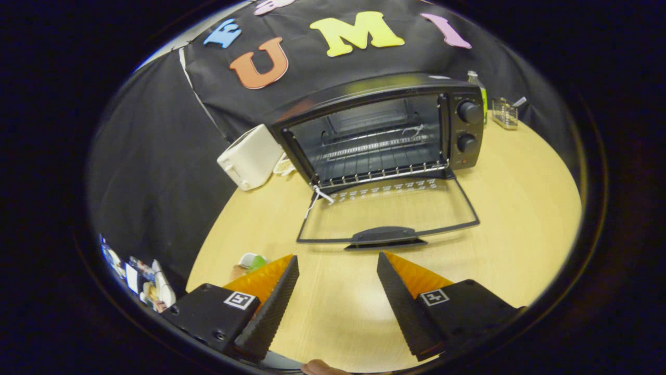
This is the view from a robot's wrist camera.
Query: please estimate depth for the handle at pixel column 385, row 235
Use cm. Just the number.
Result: 21
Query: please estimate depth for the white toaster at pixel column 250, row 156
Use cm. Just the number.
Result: 43
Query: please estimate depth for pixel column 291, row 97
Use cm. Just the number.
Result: 62
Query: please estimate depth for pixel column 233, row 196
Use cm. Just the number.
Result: 55
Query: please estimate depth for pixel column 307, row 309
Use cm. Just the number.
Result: 19
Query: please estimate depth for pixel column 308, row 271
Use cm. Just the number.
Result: 24
